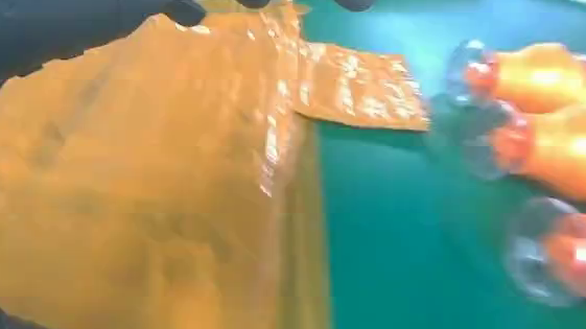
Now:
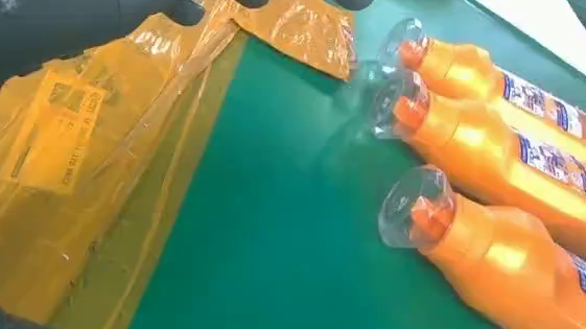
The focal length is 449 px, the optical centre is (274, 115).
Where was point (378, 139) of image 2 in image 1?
[485, 181]
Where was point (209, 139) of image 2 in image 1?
[329, 251]
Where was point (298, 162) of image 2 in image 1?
[422, 239]
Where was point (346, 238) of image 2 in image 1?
[507, 307]
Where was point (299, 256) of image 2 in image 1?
out of view
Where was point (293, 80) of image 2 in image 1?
[377, 150]
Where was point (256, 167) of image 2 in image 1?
[385, 263]
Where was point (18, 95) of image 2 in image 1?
[140, 281]
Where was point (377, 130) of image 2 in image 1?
[482, 172]
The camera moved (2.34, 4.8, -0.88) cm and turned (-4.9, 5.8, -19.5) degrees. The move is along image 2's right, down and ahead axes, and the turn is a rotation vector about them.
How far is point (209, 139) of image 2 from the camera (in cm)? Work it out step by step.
Match in image 1: (329, 251)
Lens distortion: small
With the camera's turn undone = (329, 251) rotated by (4.9, -5.8, 19.5) degrees = (243, 213)
Disparity in y = 213 − 139 = 74 px
Pixels from centre = 213 − 115 = 98 px
Depth = (focal length × move down − pixels from centre × move ahead) ÷ disparity = (449 × 4.8 − 98 × (-0.88)) ÷ 74 = (2155.2 − (-86.24)) ÷ 74 = 2241.44 ÷ 74 = 30.3 cm
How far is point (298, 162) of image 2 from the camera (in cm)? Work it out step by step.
Match in image 1: (422, 239)
Lens distortion: small
With the camera's turn undone = (422, 239) rotated by (4.9, -5.8, 19.5) degrees = (330, 229)
Disparity in y = 229 − 162 = 67 px
Pixels from centre = 229 − 115 = 114 px
Depth = (focal length × move down − pixels from centre × move ahead) ÷ disparity = (449 × 4.8 − 114 × (-0.88)) ÷ 67 = (2155.2 − (-100.32)) ÷ 67 = 2255.52 ÷ 67 = 33.7 cm
